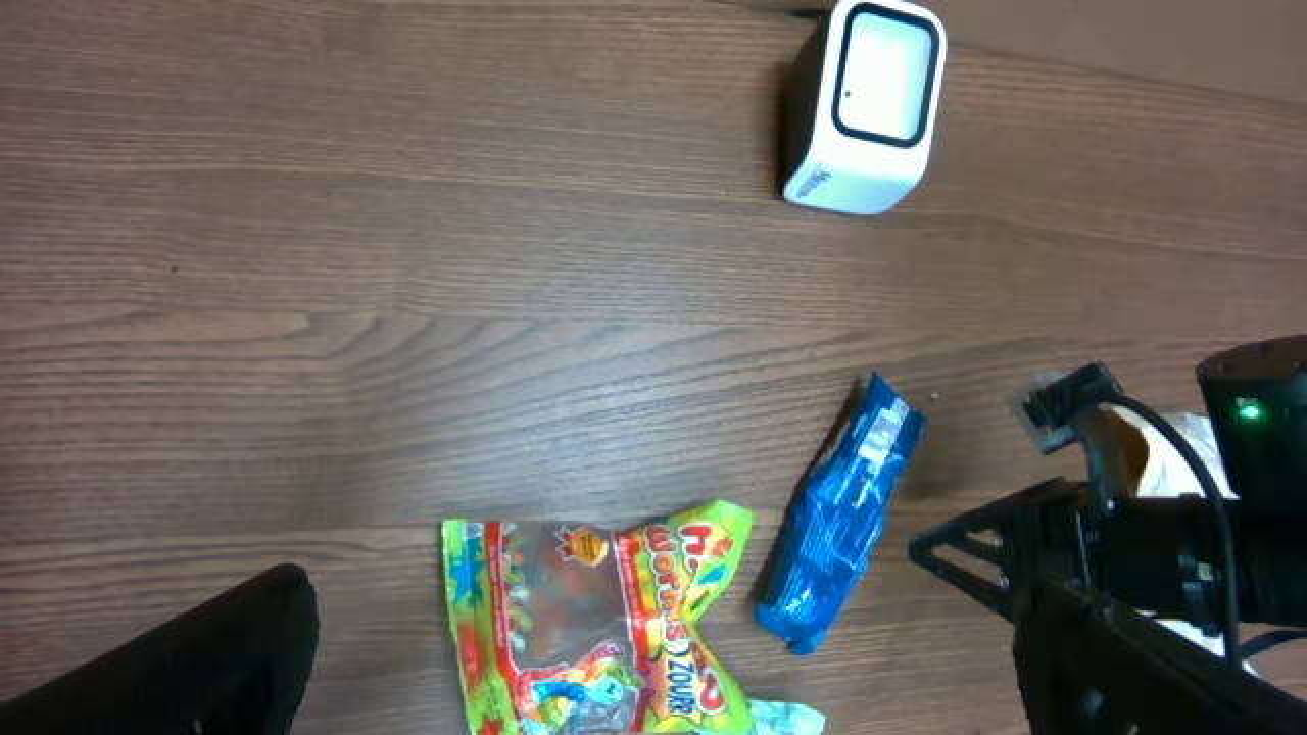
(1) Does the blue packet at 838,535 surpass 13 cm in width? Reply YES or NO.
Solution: NO
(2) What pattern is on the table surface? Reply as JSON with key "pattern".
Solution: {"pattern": "wood grain"}
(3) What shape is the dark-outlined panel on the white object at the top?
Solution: Rounded rectangle
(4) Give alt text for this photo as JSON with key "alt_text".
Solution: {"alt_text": "Overhead view of a table with colourful wrappers, a small white device and a black robotic gripper at the right."}
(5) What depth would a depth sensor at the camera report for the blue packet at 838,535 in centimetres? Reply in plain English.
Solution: Depth: 41.3 cm.
